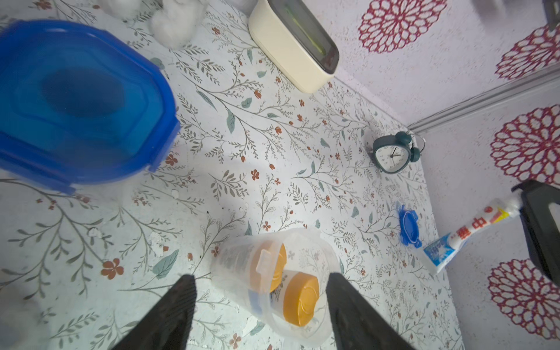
Q: Check whether the spot at <190, 157> lies at a greater depth than the spot at <145, 125>. Answer yes or no.
A: yes
Q: dist the spot at <479, 294> to the spot at <54, 207>? A rough figure will do.
A: It's about 96 cm.
Q: Distance from the spot at <401, 137> to the spot at <145, 125>? A rough figure will do.
A: Roughly 56 cm.
Q: What's the distance to the spot at <477, 148> from the camera position? A rough figure will do.
A: The depth is 64 cm.
Q: Along the viewing direction, how far away is the spot at <354, 266>? A rough figure will do.
A: Estimated at 38 cm.
Q: Is the distance from the camera to the spot at <401, 137> greater than the distance to the spot at <54, 207>? Answer yes or no.
A: yes
Q: How far does the spot at <479, 294> lie from the point of view of this shot? A rough figure will do.
A: Maybe 57 cm.
